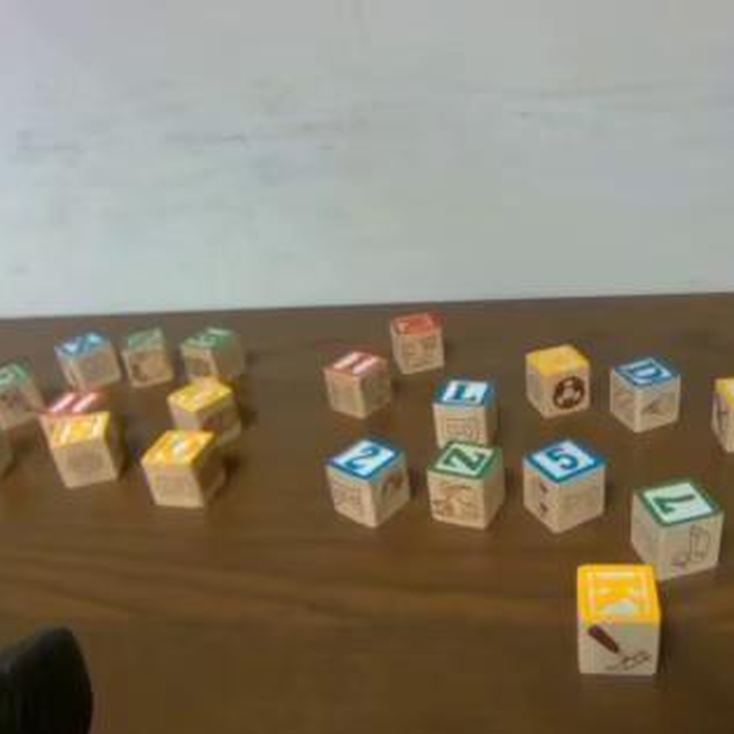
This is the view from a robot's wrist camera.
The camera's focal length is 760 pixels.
**Grasp planning: width of the lone yellow cube? Answer in a sentence.**
The width of the lone yellow cube is 3.0 centimetres.

**Tell me the distance from the camera to the lone yellow cube. Answer in a sentence.**
The distance from the camera to the lone yellow cube is 28.3 centimetres.

